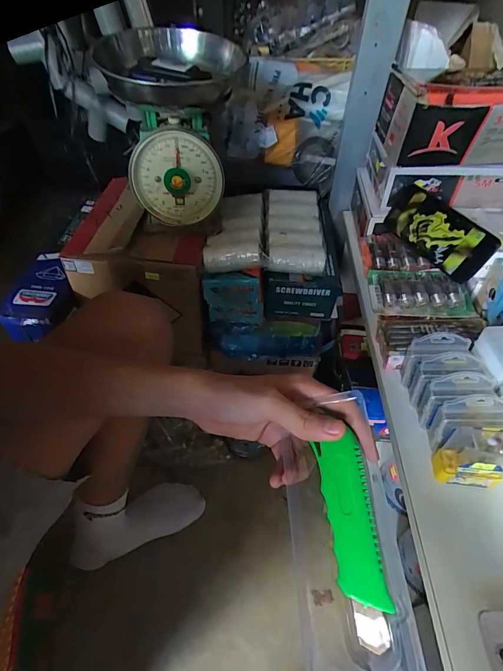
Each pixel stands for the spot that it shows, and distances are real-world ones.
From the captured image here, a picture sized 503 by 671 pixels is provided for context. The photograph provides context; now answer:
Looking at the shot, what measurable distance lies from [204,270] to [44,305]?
25.5cm

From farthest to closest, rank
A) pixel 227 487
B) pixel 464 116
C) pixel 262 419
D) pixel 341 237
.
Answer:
pixel 341 237 > pixel 227 487 > pixel 464 116 > pixel 262 419

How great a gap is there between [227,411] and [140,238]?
409 mm

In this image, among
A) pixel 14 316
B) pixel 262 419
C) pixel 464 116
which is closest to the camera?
pixel 262 419

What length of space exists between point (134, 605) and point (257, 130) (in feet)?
2.823

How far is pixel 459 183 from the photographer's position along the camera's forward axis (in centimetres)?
56.7

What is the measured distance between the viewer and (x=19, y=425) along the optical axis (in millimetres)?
360

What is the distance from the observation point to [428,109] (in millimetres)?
487

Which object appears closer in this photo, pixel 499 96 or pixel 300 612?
pixel 499 96

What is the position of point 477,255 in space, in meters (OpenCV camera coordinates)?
(0.318, -0.113, 0.514)

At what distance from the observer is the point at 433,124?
497mm

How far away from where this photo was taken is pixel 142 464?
0.735m

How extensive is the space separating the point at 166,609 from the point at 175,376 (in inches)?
20.41

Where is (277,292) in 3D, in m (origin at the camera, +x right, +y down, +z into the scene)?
(0.043, -0.071, 0.601)

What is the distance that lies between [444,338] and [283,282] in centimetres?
24.7

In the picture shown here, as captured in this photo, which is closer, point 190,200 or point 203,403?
point 203,403

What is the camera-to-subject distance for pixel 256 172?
0.765m

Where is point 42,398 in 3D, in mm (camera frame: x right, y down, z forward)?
(-202, 61, 354)

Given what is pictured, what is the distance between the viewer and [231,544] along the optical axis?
686 millimetres

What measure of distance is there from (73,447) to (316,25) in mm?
1061

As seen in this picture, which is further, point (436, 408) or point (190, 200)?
point (190, 200)

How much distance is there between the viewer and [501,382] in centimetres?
41.6

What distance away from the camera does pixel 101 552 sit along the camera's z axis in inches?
23.45
